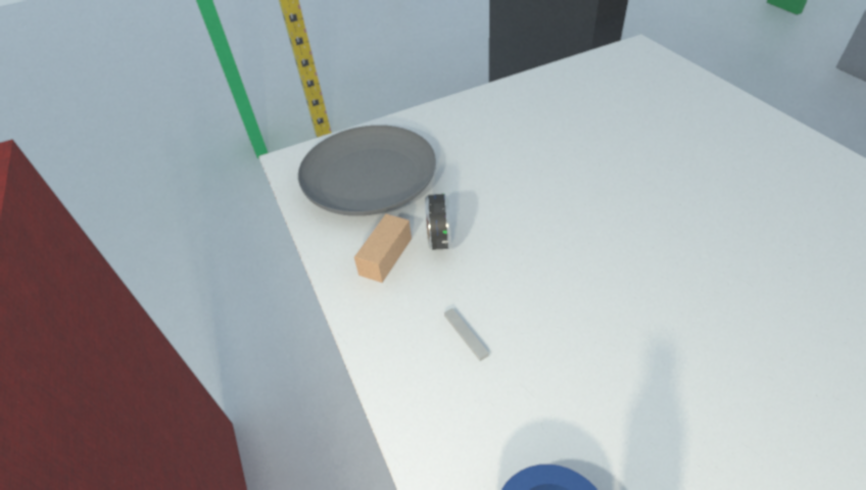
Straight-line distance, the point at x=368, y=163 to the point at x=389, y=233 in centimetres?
23.6
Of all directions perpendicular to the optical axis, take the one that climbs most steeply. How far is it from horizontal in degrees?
44
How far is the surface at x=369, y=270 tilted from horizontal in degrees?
90
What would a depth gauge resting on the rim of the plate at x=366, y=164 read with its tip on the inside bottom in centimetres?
2.9
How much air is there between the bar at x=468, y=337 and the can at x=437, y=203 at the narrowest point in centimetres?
10.1
